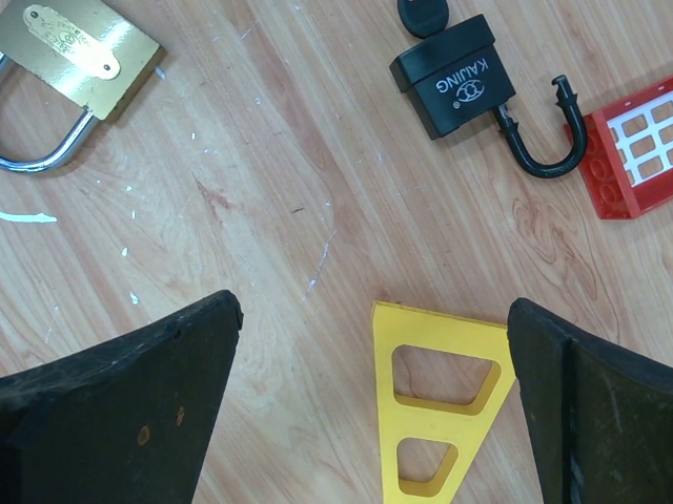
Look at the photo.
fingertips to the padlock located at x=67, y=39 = 21.0 cm
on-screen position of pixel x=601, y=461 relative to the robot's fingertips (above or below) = below
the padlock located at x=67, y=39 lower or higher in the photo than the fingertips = higher
